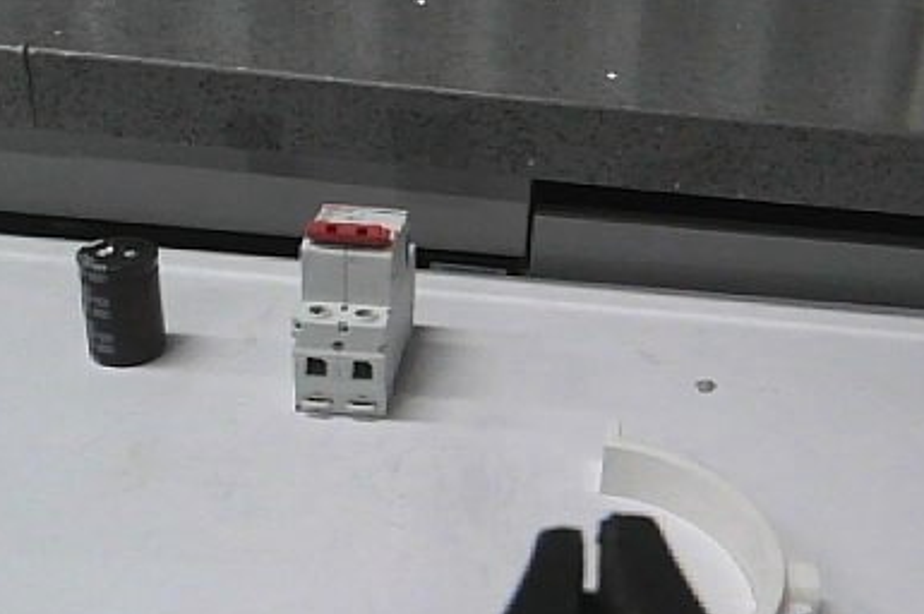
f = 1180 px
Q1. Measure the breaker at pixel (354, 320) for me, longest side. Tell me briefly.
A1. Looks like 8.3 cm.

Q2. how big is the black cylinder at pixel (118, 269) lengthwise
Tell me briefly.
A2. 5.3 cm or so.

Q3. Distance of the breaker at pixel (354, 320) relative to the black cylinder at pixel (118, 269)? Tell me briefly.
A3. Roughly 9.6 cm.

